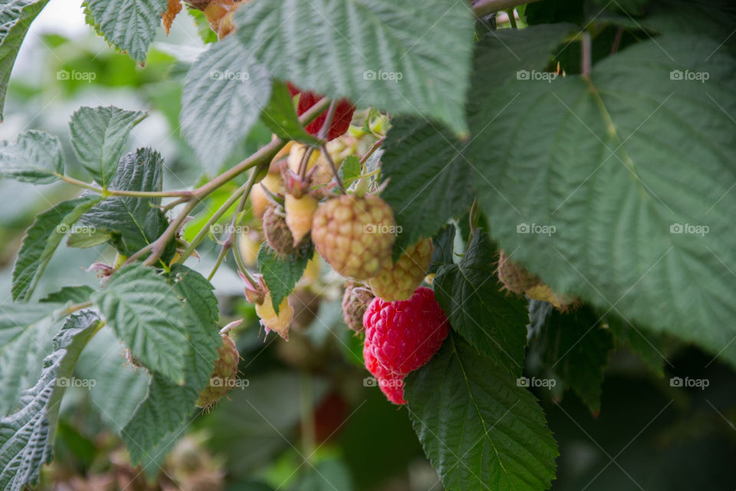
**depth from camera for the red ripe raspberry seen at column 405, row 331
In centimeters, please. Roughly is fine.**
about 23 cm

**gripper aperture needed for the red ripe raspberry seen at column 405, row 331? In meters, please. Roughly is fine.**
about 0.02 m

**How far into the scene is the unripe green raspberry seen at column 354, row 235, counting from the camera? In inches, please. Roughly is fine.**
about 7 in

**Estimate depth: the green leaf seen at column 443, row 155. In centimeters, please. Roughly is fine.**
about 19 cm

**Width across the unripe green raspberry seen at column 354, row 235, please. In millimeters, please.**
about 18 mm

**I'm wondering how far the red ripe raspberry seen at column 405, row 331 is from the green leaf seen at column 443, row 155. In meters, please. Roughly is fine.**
about 0.06 m

